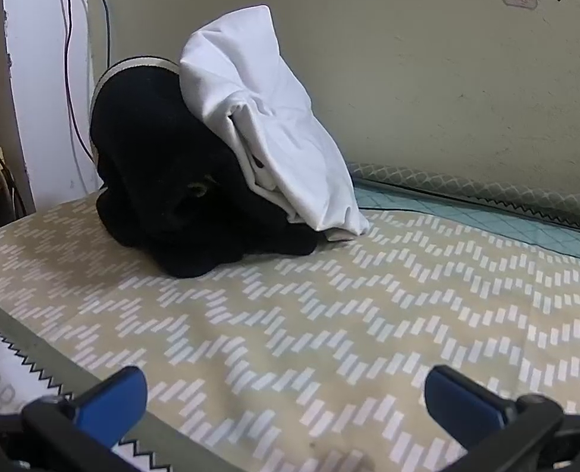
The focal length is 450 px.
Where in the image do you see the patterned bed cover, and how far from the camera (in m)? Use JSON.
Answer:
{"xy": [340, 311], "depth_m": 0.224}

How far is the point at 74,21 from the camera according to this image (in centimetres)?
47.5

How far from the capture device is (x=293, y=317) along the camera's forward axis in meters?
0.219

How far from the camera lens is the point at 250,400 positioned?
0.166 m

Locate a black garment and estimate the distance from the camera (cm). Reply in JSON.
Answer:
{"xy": [174, 180], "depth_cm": 22.3}

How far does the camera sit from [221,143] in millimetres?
219

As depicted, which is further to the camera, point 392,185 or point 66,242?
point 392,185

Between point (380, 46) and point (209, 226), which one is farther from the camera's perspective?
point (380, 46)

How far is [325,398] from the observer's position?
0.168m

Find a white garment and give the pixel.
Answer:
(275, 120)

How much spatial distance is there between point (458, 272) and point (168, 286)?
174mm

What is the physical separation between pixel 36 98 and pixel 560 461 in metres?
0.582

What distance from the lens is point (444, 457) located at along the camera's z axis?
0.453 ft

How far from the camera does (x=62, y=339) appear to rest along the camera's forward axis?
0.204m

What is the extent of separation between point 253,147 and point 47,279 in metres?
0.163

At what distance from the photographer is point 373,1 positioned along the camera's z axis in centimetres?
35.2

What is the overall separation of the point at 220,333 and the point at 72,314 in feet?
0.300

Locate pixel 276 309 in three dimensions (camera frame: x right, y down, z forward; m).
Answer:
(-0.007, 0.037, 0.227)

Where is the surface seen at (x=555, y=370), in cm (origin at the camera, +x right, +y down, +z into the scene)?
(12.5, 6.0, 17.5)

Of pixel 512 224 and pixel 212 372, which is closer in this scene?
pixel 212 372
